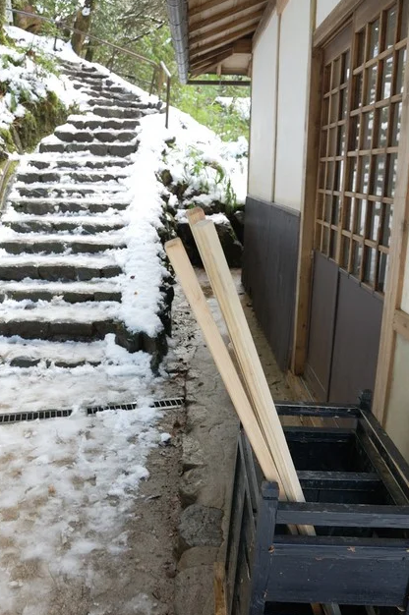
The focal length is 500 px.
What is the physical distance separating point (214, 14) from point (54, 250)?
3.66 m

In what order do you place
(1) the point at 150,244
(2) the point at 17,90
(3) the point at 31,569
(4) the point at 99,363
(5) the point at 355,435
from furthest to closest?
1. (2) the point at 17,90
2. (1) the point at 150,244
3. (4) the point at 99,363
4. (3) the point at 31,569
5. (5) the point at 355,435

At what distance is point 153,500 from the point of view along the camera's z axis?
3.32 m

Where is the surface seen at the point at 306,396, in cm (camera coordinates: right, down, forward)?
(88, 77, 435)

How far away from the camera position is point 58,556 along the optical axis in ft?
9.15

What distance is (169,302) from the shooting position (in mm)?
6501

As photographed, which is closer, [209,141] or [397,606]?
[397,606]

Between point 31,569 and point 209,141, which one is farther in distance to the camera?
point 209,141

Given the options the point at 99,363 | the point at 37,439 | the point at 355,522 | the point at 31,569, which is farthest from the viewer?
the point at 99,363

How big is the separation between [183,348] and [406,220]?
13.2ft

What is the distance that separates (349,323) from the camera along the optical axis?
3.29 metres

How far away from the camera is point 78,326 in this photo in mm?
5537

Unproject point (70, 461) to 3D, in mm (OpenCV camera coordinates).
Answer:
(-992, 1137, 3670)

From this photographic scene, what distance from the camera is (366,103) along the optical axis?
3170 mm

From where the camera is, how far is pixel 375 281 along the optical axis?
2879 millimetres

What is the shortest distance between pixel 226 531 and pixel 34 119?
909cm

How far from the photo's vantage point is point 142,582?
266 centimetres

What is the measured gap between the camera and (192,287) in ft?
4.27

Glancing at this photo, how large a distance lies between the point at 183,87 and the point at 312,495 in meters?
19.3

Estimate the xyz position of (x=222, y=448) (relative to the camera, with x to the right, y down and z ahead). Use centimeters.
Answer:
(14, 108, 381)

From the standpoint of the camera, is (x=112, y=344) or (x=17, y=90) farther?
(x=17, y=90)

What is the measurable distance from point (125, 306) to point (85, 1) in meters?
14.3

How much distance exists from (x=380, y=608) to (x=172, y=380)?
11.5ft
